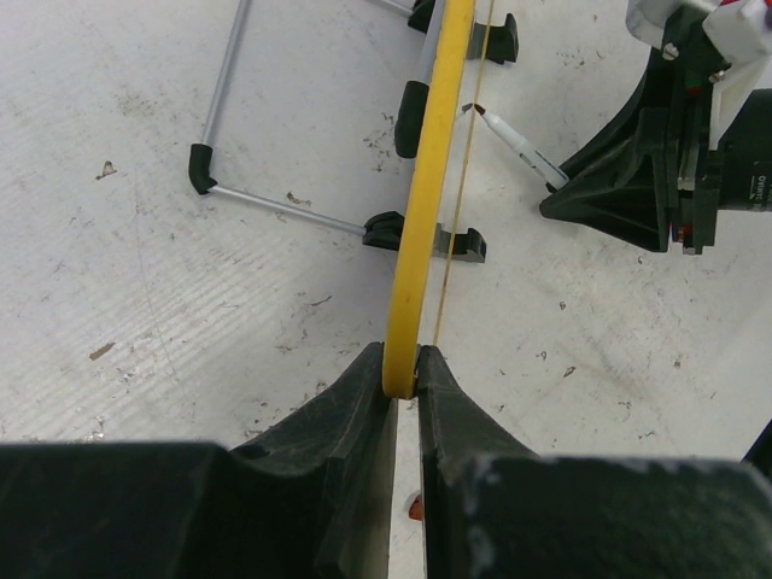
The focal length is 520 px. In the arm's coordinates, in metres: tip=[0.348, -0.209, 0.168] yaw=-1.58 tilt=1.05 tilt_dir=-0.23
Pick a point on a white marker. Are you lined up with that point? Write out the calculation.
White marker: pixel (537, 162)
Spot straight below the gripper: (316, 358)
Gap right in the image: about 0.118 m
Gap up in the image: about 0.116 m
Image right, in the arm's axes = (cos(yaw), sin(yaw)) = (cos(-1.58), sin(-1.58)) = (-0.009, -1.000)
Image up, in the arm's axes = (-sin(yaw), cos(yaw)) = (1.000, -0.009)
Move = gap right * image right + gap up * image up = 0.118 * (-0.009, -1.000) + 0.116 * (1.000, -0.009) = (0.115, -0.119) m
Goal = tip + move = (0.348, -0.209) + (0.115, -0.119) = (0.463, -0.328) m
Length of the move = sqrt(0.115^2 + (-0.119)^2) = 0.165 m
Lined up (within 0.02 m)? 0.165 >= 0.02, so no
